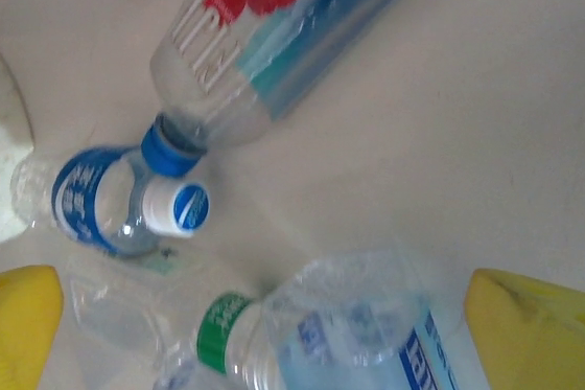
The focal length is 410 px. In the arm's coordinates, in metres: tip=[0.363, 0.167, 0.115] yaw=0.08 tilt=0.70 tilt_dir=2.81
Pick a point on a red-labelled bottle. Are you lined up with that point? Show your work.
Red-labelled bottle: pixel (281, 27)
Where the gripper would land if lowered straight down: (410, 183)
Offset right in the image ≈ -0.032 m
Offset up in the image ≈ 0.062 m
Image right, in the arm's axes = (cos(yaw), sin(yaw)) = (cos(0.08), sin(0.08)) = (0.997, 0.080)
Image up, in the arm's axes = (-sin(yaw), cos(yaw)) = (-0.080, 0.997)
Move = offset right × image right + offset up × image up = -0.032 × (0.997, 0.080) + 0.062 × (-0.080, 0.997) = (-0.037, 0.059) m
Target = tip + move = (0.363, 0.167) + (-0.037, 0.059) = (0.326, 0.226) m
Length of the move = √((-0.037)² + 0.059²) = 0.070 m
Lined up (within 0.02 m)? 0.070 ≥ 0.02, so no
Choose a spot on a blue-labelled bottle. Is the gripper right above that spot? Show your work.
Blue-labelled bottle: pixel (88, 198)
Where the gripper would land if lowered straight down: (410, 183)
Offset right in the image ≈ -0.146 m
Offset up in the image ≈ -0.022 m
Image right, in the arm's axes = (cos(yaw), sin(yaw)) = (cos(0.08), sin(0.08)) = (0.997, 0.080)
Image up, in the arm's axes = (-sin(yaw), cos(yaw)) = (-0.080, 0.997)
Move = offset right × image right + offset up × image up = -0.146 × (0.997, 0.080) + (-0.022) × (-0.080, 0.997) = (-0.144, -0.034) m
Target = tip + move = (0.363, 0.167) + (-0.144, -0.034) = (0.219, 0.133) m
Length of the move = √((-0.144)² + (-0.034)²) = 0.148 m
Lined up (within 0.02 m)? 0.148 ≥ 0.02, so no
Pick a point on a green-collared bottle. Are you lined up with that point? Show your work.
Green-collared bottle: pixel (226, 334)
Where the gripper would land if lowered straight down: (410, 183)
Offset right in the image ≈ -0.066 m
Offset up in the image ≈ -0.077 m
Image right, in the arm's axes = (cos(yaw), sin(yaw)) = (cos(0.08), sin(0.08)) = (0.997, 0.080)
Image up, in the arm's axes = (-sin(yaw), cos(yaw)) = (-0.080, 0.997)
Move = offset right × image right + offset up × image up = -0.066 × (0.997, 0.080) + (-0.077) × (-0.080, 0.997) = (-0.060, -0.082) m
Target = tip + move = (0.363, 0.167) + (-0.060, -0.082) = (0.303, 0.085) m
Length of the move = √((-0.060)² + (-0.082)²) = 0.102 m
Lined up (within 0.02 m)? 0.102 ≥ 0.02, so no
